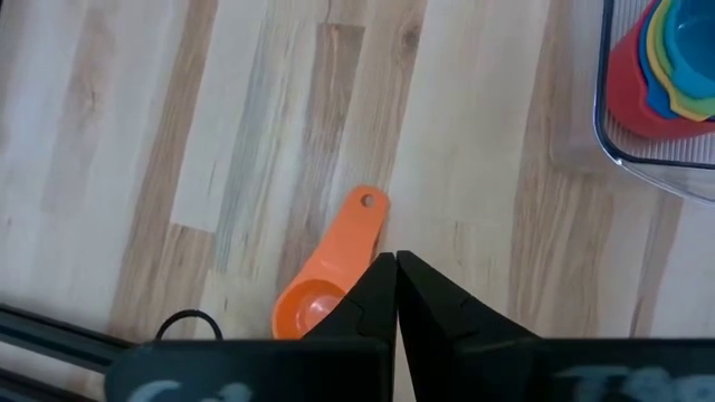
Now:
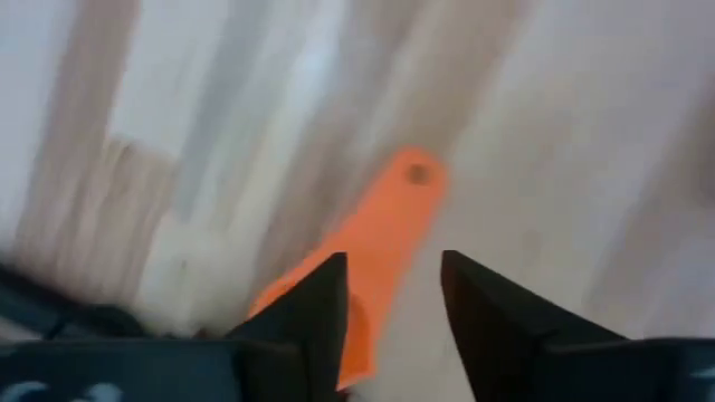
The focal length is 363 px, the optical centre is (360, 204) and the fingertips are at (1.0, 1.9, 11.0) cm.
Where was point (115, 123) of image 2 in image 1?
[174, 214]
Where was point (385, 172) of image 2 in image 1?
[347, 202]
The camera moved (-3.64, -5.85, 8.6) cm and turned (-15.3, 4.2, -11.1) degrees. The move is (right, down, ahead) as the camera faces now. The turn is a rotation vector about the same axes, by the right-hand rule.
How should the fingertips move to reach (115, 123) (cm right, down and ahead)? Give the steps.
Same point in image 1: (174, 214)
Lens distortion: small
Without the rotation = (174, 214) rotated by (15.3, -4.2, 11.1) degrees = (141, 72)
Disparity in y = 72 - 123 = -51 px
Pixels from centre = 72 - 204 = -132 px
Depth = (focal length * move down - pixels from centre * move ahead) / disparity = (363 * (-5.85) - (-132) * 8.6) / (-51) = (-2123.55 - (-1135.2)) / (-51) = -988.35 / (-51) = 19.4 cm
Right of the camera: about -13.2 cm
Down from the camera: about -4.4 cm
From the fingertips = (right, down, depth) - fingertips = (-13.2, -4.4, 19.4) - (1.0, 1.9, 11.0) = (-14.2, -6.3, 8.4) cm
Between the fingers? no
